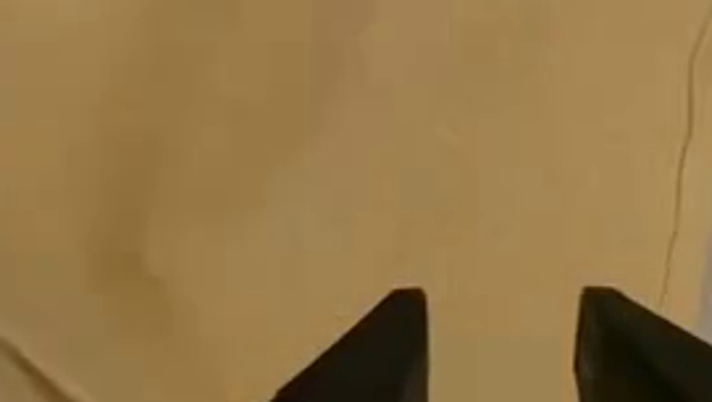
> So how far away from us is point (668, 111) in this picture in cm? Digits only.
25.4
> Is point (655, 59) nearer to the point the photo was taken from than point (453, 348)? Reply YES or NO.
NO
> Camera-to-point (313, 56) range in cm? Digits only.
22.9
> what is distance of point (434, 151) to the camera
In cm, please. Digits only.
23.2
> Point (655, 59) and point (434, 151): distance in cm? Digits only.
8.0
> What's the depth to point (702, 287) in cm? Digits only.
24.2
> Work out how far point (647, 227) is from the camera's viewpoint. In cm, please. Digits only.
24.3
